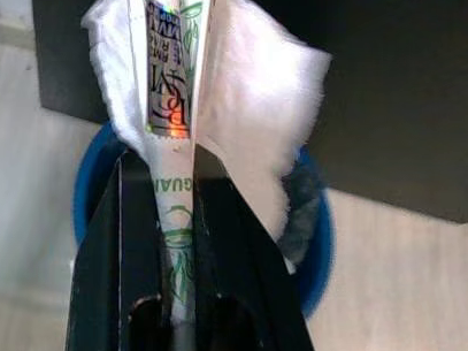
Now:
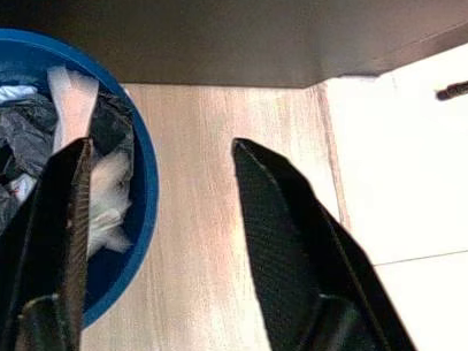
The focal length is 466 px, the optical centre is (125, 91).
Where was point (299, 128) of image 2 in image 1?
[449, 262]
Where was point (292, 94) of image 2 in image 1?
[444, 226]
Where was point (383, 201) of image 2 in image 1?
out of view
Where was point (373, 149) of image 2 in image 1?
out of view
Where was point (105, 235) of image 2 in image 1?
hidden
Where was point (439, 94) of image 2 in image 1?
out of view
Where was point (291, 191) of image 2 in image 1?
on the gripper
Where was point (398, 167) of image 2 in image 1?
out of view
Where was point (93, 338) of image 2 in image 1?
out of view
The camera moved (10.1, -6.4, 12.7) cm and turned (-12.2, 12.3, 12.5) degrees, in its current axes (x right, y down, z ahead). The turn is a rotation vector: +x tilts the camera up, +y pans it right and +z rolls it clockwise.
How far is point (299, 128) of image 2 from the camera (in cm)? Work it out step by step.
Match in image 1: (449, 262)
Lens distortion: small
Without the rotation = (449, 262) rotated by (12.2, -12.3, -12.5) degrees = (324, 92)
Parallax in y = 92 - 128 = -36 px
Pixels from centre = 92 - 91 = 1 px
Depth = (focal length × move down - pixels from centre × move ahead) / parallax = (466 × (-6.4) - 1 × 12.7) / (-36) = (-2982.4 - 12.7) / (-36) = -2995.1 / (-36) = 83.2 cm
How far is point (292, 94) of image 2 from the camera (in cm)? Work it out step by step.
Match in image 1: (444, 226)
Lens distortion: small
Without the rotation = (444, 226) rotated by (12.2, -12.3, -12.5) degrees = (318, 63)
Parallax in y = 63 - 94 = -31 px
Pixels from centre = 63 - 91 = -28 px
Depth = (focal length × move down - pixels from centre × move ahead) / parallax = (466 × (-6.4) - (-28) × 12.7) / (-31) = (-2982.4 - (-355.6)) / (-31) = -2626.8 / (-31) = 84.7 cm
